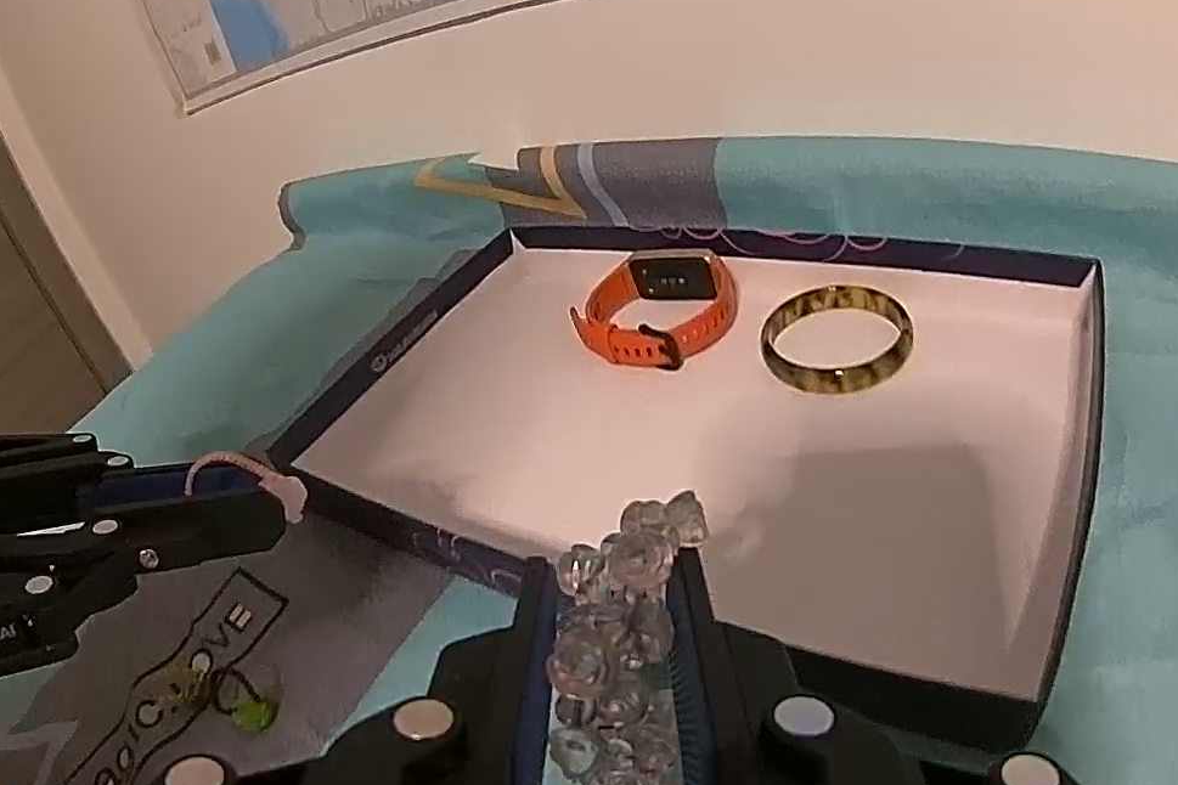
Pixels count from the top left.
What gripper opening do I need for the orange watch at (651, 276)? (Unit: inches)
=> 2.8
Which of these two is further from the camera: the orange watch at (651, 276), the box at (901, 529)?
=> orange watch
